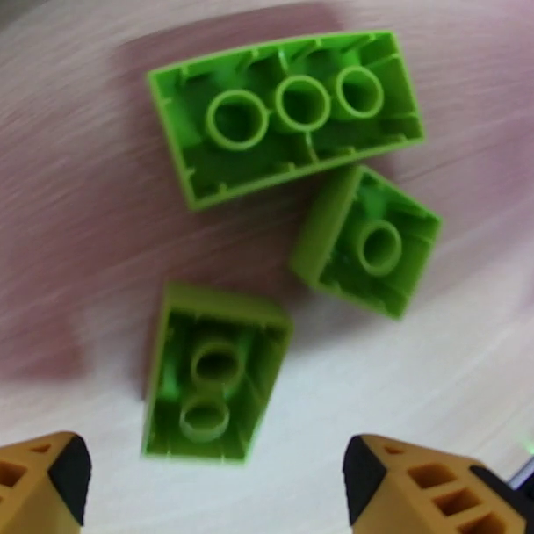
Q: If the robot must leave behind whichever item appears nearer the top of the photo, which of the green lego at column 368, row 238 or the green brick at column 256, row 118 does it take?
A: the green lego
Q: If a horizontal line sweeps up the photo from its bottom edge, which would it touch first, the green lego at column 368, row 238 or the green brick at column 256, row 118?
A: the green lego
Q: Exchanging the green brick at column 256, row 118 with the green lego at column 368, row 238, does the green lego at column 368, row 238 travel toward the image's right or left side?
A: left
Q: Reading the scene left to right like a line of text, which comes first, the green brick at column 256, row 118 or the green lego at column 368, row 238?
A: the green brick
